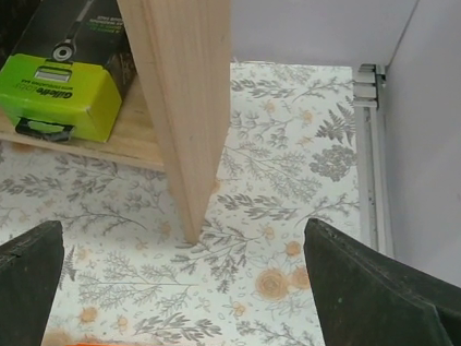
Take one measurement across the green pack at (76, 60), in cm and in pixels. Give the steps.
Physical size ≈ 11.1 cm
Endpoints: (25, 30), (126, 90)
Size in the image = sqrt((126 - 25)^2 + (90 - 30)^2) = 117 px
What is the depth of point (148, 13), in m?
0.231
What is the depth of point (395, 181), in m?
0.595
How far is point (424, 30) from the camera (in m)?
0.538
